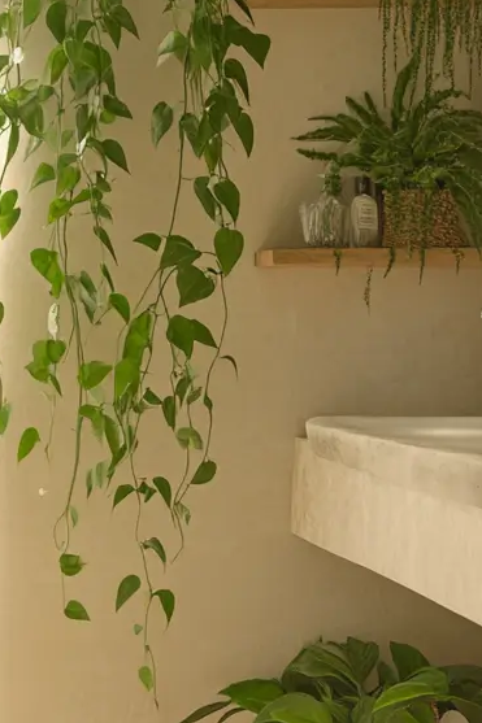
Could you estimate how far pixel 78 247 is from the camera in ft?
11.3

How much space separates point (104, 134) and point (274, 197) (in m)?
0.37

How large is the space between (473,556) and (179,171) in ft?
3.69

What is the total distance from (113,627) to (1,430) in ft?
1.84

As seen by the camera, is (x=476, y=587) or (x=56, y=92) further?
(x=56, y=92)

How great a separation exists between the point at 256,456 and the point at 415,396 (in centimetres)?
36

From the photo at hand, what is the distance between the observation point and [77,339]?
3322 millimetres

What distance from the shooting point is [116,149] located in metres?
3.09

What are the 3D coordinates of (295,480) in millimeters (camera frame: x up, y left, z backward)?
(-246, -112, -3510)

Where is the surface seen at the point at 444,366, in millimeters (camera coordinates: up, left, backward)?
(-12, -425, -3590)

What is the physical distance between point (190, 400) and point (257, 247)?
1.39 ft

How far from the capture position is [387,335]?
357 cm

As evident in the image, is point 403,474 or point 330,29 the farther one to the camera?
point 330,29

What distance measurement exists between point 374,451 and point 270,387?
0.67m

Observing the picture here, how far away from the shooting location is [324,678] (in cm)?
342

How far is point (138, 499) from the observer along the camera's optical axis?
347 centimetres

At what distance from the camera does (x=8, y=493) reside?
11.2 ft

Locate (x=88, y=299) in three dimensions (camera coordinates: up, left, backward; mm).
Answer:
(115, 282, -3173)

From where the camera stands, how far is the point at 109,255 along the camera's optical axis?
3.44 m

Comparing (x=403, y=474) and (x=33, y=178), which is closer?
(x=403, y=474)

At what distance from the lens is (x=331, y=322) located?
3552 mm
